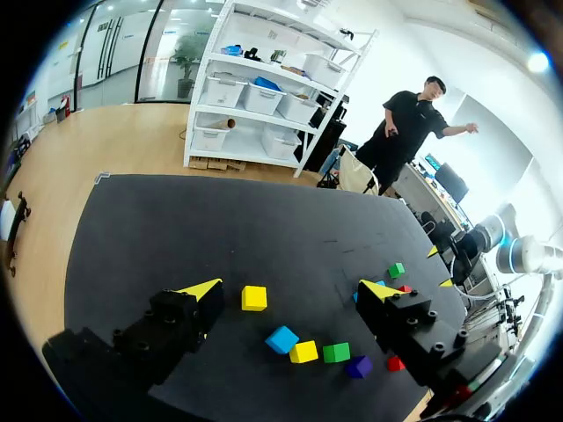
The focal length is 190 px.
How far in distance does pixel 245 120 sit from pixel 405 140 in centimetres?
154.7

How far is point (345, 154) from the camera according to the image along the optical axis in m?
1.394

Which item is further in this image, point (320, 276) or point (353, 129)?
point (353, 129)

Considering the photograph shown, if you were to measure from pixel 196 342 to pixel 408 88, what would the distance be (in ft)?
11.059

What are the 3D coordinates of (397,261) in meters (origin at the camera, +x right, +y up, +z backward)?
(0.319, -0.139, -0.473)

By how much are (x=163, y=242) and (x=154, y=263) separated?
41 mm

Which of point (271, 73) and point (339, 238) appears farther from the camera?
point (271, 73)

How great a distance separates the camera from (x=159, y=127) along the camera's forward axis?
1634 mm

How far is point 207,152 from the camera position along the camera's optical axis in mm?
1388

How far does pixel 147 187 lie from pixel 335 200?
0.496 meters

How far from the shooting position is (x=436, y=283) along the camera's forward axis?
490 mm

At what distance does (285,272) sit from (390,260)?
328 mm

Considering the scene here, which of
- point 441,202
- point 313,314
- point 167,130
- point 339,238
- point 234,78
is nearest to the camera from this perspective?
point 313,314

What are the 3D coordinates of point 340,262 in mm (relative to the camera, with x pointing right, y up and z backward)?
(110, -103, -383)

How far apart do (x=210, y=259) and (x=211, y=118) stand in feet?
4.929

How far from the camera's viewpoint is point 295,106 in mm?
1340

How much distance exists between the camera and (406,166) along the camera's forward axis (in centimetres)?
294.1

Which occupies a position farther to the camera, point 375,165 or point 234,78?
point 375,165

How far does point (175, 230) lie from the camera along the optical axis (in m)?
0.273

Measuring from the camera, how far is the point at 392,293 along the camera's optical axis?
0.257 ft

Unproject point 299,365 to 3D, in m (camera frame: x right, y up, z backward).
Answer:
(0.014, -0.224, -0.209)

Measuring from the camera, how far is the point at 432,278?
19.65 inches

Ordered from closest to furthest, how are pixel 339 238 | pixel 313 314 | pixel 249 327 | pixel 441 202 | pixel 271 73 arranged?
pixel 249 327 → pixel 313 314 → pixel 339 238 → pixel 271 73 → pixel 441 202
